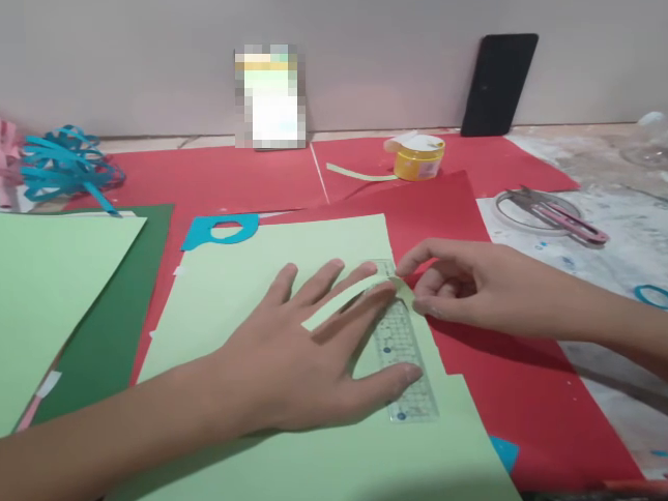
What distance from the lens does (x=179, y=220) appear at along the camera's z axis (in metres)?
0.340

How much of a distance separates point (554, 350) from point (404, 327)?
4.06 inches

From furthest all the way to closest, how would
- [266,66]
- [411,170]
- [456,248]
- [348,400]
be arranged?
[266,66] → [411,170] → [456,248] → [348,400]

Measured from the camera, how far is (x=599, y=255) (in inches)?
12.17

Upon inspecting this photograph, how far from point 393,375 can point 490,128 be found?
490mm

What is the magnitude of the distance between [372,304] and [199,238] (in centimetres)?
19.0

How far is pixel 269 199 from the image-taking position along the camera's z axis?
374 mm

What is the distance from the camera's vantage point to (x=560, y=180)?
392 millimetres

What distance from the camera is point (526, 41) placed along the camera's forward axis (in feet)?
1.343

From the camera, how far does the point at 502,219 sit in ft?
1.134

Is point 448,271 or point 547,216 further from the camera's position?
point 547,216

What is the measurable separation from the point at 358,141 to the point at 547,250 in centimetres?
33.5

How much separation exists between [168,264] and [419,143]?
317 mm

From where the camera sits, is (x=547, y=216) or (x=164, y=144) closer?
(x=547, y=216)

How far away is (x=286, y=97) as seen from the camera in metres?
0.450

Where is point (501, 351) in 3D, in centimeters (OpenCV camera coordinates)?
(11.5, 9.2, 23.5)

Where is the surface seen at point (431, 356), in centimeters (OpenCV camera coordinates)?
(6.6, 9.6, 23.2)

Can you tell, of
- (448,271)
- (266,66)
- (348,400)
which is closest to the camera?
(348,400)

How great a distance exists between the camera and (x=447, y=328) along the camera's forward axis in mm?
247

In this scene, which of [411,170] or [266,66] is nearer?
[411,170]

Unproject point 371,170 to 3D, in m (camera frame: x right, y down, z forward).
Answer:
(0.049, -0.141, 0.426)

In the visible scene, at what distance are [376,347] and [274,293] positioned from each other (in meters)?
0.091

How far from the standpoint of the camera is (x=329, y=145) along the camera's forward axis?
485mm
